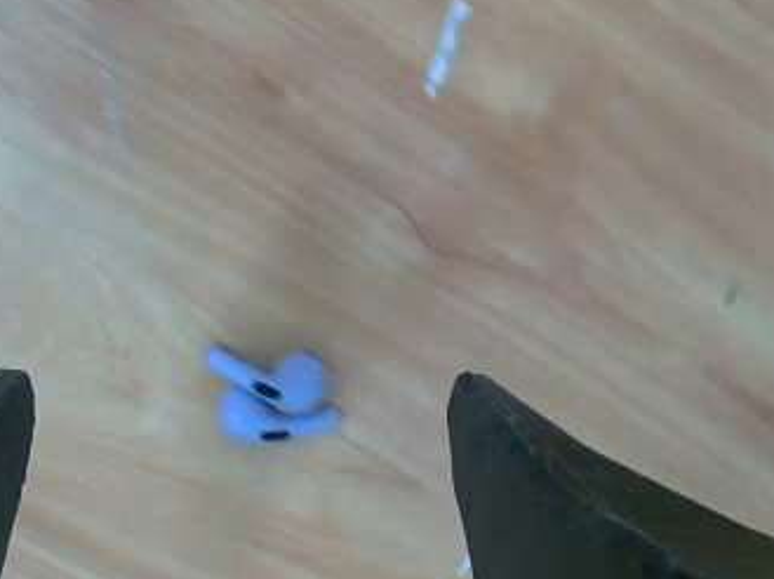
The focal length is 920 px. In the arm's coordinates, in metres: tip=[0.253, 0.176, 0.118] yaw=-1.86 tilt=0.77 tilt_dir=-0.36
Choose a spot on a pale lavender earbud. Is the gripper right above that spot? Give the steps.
Pale lavender earbud: at (245, 415)
Spot straight below the gripper: (225, 313)
Offset right in the image ≈ 0.005 m
Offset up in the image ≈ -0.025 m
Image right, in the arm's axes = (cos(yaw), sin(yaw)) = (cos(-1.86), sin(-1.86)) = (-0.285, -0.958)
Image up, in the arm's axes = (-sin(yaw), cos(yaw)) = (0.958, -0.285)
Move = offset right × image right + offset up × image up = 0.005 × (-0.285, -0.958) + (-0.025) × (0.958, -0.285) = (-0.025, 0.002) m
Goal = tip + move = (0.253, 0.176) + (-0.025, 0.002) = (0.228, 0.178) m
Distance to move = √((-0.025)² + 0.002²) = 0.025 m
Lined up (within 0.02 m)? 0.025 ≥ 0.02, so no
